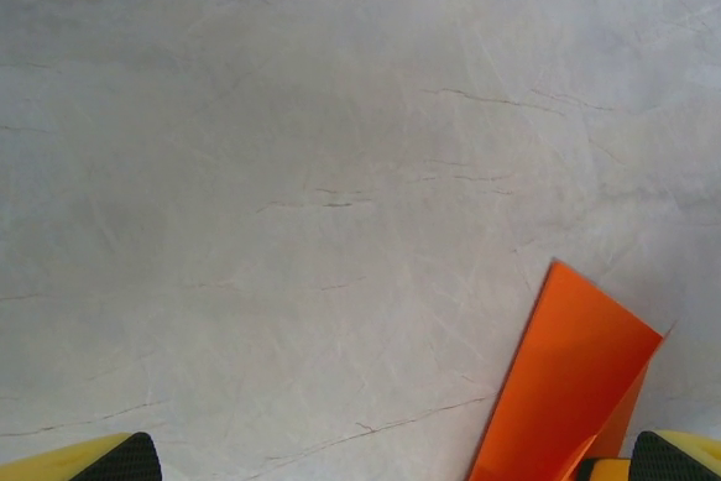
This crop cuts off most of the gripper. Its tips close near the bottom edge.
Does the orange paper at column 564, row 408 sit on the left-hand side of the gripper in this picture? Return a boolean. False
How deep is the orange paper relative to the fingertips, in the gripper's pointing direction? Use mm. 102
